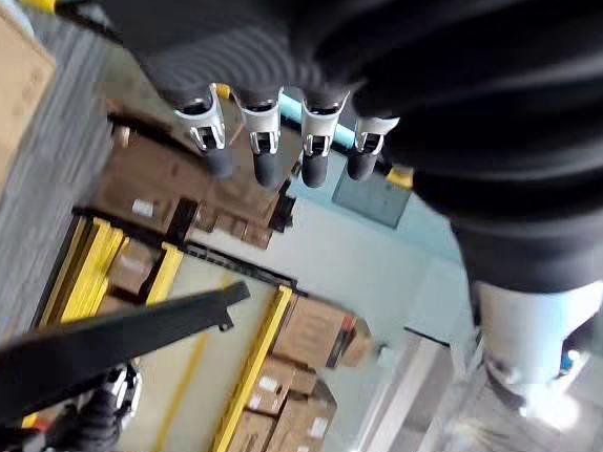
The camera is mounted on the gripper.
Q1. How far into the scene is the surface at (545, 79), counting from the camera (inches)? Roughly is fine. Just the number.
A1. 3

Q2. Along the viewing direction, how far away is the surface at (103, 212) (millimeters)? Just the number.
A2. 1731

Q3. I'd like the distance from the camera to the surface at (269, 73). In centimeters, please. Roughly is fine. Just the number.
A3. 10

